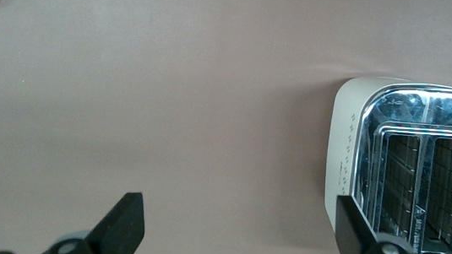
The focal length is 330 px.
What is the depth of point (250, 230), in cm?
56.1
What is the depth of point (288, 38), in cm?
53.3
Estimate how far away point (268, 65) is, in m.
0.537
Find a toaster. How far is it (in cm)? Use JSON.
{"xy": [409, 147], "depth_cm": 37.3}
